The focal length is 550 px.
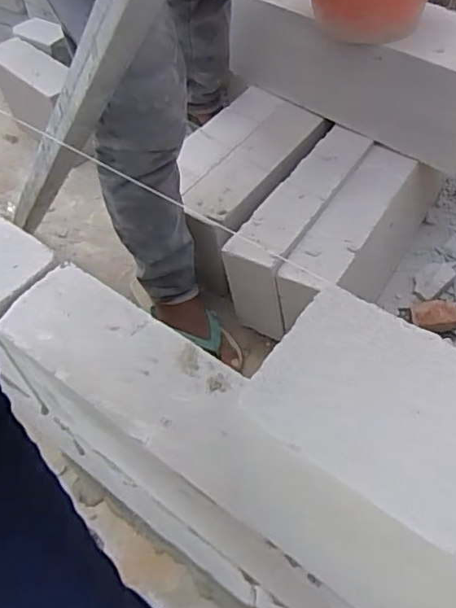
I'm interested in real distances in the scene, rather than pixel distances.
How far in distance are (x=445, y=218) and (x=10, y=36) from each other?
91.8cm

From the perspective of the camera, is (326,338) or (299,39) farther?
(299,39)

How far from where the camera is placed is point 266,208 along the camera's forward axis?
931 millimetres

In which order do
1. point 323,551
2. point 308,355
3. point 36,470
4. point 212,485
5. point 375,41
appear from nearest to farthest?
point 308,355
point 36,470
point 323,551
point 212,485
point 375,41

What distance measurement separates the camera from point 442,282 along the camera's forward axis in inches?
40.27

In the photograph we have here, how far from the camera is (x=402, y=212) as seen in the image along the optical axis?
0.99m

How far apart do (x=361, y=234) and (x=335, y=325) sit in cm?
60.5

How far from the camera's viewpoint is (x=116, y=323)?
0.56 m

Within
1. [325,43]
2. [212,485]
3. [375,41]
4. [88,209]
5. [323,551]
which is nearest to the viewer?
[323,551]

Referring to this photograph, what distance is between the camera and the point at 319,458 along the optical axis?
0.27m

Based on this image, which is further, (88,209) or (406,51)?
(88,209)

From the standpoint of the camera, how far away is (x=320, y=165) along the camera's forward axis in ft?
3.26

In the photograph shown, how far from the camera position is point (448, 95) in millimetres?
822

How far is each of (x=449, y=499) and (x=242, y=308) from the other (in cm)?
72.3

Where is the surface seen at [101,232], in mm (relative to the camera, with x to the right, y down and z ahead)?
(-266, -157, 1185)

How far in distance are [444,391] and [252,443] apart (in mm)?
222

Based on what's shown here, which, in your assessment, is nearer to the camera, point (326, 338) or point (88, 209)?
point (326, 338)

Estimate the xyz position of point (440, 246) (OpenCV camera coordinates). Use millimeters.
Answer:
(441, -120, 1086)

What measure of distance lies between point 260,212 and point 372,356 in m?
0.66

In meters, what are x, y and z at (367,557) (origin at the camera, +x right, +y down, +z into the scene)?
(0.084, 0.147, 0.337)

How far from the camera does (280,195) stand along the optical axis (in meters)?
0.95

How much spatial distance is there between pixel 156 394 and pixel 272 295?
414 mm

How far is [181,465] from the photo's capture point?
18.80 inches
